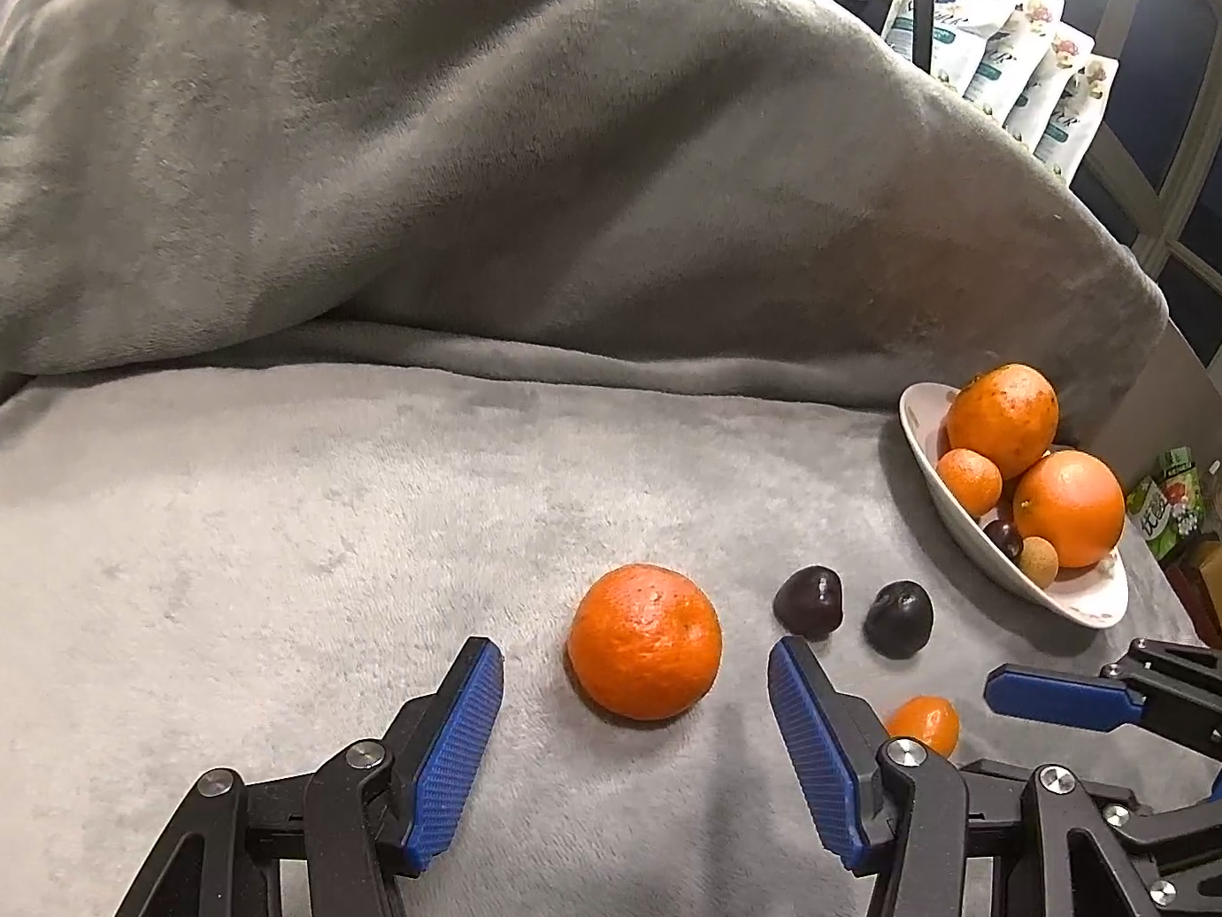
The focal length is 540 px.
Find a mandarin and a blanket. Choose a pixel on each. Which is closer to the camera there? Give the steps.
Mandarin: at (647, 640), depth ~ 12.5 cm
Blanket: at (472, 182), depth ~ 16.1 cm
Comparison: 12.5 < 16.1
Answer: mandarin
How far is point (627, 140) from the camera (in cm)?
17.1
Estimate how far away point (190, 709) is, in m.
0.098
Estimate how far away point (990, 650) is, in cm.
19.1
